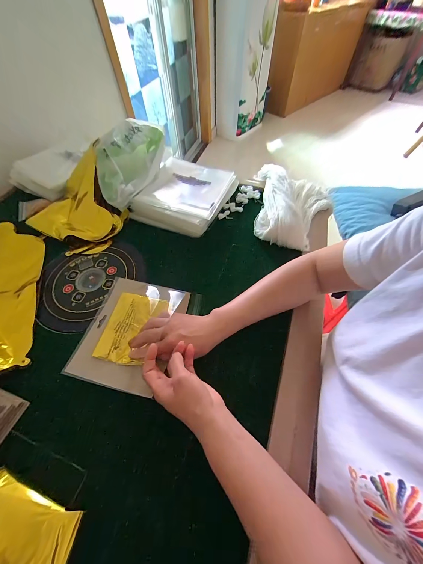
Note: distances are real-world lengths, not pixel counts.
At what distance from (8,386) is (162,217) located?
43.5 cm

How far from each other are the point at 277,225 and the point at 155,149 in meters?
0.437

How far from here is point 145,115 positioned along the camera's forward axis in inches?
60.86

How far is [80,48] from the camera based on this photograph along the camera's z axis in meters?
0.904

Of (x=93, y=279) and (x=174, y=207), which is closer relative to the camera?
(x=93, y=279)

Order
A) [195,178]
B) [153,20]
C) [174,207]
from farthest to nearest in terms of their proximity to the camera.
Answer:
1. [153,20]
2. [195,178]
3. [174,207]

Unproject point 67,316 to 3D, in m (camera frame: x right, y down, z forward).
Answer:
(-0.285, 0.068, 0.421)

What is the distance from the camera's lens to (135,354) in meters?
0.364

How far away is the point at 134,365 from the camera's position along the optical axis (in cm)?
35.0

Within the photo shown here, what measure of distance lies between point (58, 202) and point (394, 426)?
0.774 m

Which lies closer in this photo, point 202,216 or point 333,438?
point 333,438

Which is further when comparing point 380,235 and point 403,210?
point 403,210

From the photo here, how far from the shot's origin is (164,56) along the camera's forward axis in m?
1.799

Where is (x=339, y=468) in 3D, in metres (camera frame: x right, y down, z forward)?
(0.129, 0.189, 0.215)

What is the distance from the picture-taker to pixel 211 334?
346mm

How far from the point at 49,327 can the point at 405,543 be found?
1.718 ft

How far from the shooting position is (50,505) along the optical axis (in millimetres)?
257

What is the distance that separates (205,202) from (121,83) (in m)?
1.129

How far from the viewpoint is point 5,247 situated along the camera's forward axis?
1.709ft

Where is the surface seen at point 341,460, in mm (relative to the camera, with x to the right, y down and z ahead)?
(133, 182, 217)

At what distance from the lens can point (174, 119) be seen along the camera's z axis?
2.076 metres

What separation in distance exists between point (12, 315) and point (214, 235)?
1.476 feet

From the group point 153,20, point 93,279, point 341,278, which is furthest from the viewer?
point 153,20
